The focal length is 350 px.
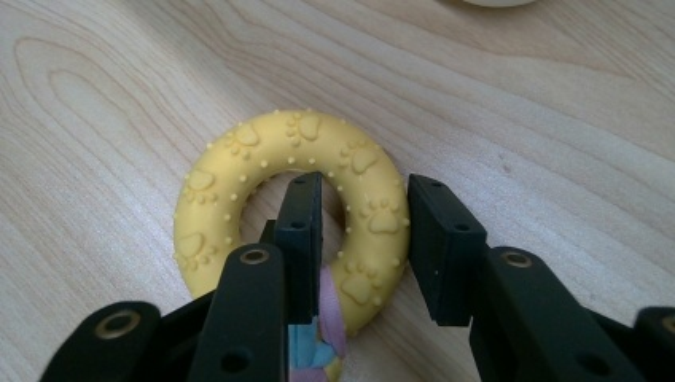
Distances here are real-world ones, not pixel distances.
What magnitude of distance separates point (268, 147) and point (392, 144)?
43mm

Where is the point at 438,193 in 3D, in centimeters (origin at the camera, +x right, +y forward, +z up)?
(2.5, 8.5, -0.1)

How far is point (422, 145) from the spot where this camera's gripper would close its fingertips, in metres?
0.03

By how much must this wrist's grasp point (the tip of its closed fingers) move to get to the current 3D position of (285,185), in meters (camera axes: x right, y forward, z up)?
(-0.026, 0.001, 0.008)

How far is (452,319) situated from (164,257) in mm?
91

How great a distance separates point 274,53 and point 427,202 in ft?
0.28

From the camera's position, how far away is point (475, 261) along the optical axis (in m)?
0.07

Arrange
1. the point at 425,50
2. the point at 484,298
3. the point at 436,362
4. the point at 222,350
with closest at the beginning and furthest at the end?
1. the point at 222,350
2. the point at 484,298
3. the point at 436,362
4. the point at 425,50

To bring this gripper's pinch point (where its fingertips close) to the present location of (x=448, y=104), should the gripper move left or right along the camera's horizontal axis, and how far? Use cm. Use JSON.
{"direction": "right", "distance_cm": 3.0}

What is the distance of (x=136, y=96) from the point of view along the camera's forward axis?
0.13 meters

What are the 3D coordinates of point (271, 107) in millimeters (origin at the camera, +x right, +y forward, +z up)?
(-23, 123, 30)

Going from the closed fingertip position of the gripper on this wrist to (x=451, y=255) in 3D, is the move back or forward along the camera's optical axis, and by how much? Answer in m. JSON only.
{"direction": "back", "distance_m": 0.040}

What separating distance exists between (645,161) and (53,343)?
0.20m

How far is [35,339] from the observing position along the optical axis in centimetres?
11.0

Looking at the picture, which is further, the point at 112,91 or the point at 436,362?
the point at 112,91

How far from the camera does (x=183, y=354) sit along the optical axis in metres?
0.06

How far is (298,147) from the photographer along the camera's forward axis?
0.287ft

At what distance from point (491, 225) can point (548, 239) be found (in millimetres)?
18

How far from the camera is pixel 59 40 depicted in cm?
13.4

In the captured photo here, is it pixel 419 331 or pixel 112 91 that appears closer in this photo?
pixel 419 331

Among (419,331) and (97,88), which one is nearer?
(419,331)

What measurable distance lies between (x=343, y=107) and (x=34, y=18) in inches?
5.09

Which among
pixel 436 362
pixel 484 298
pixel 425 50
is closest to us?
pixel 484 298

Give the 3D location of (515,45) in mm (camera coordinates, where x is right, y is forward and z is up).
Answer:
(64, 124, 52)

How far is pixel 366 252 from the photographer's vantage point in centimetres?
8.2

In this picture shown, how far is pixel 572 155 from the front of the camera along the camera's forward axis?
11.4 centimetres

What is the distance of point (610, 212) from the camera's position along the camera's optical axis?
11.0 cm
